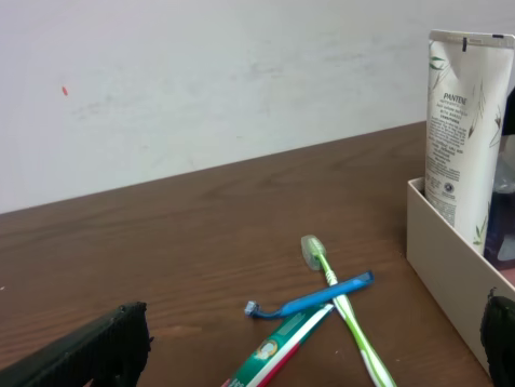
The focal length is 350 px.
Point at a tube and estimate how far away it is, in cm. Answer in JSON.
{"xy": [472, 56], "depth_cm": 22.4}
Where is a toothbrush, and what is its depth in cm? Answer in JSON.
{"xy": [311, 245], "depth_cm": 37.0}
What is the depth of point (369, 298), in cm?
32.4
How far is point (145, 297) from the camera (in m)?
0.364
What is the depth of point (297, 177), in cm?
54.5
